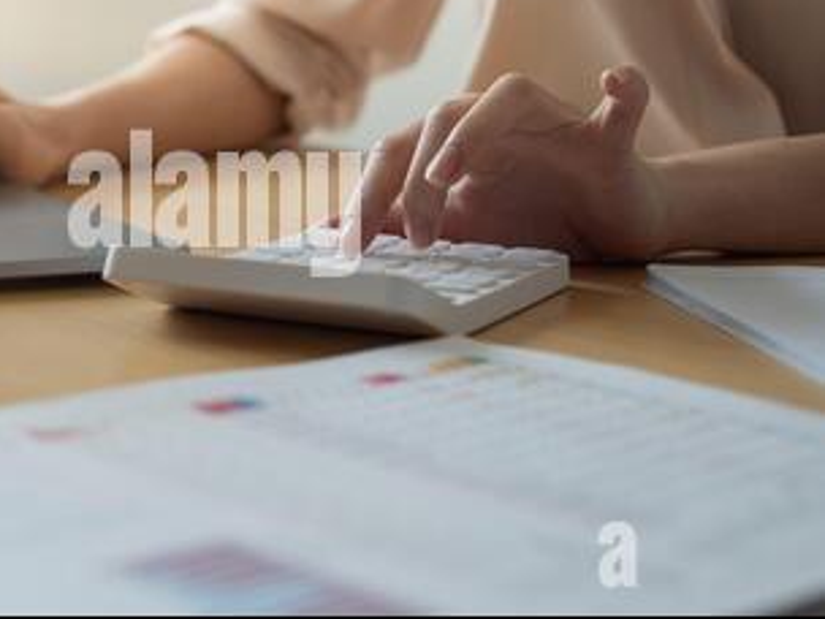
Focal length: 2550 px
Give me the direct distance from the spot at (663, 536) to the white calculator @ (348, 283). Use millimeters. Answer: 239mm
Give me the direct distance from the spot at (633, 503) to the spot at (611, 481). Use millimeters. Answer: 18mm
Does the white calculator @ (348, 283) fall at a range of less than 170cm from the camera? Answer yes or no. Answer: yes
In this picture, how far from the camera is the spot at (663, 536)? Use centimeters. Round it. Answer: 83cm
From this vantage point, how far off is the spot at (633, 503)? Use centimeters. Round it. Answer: 85cm
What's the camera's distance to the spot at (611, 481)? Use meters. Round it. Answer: 0.87m
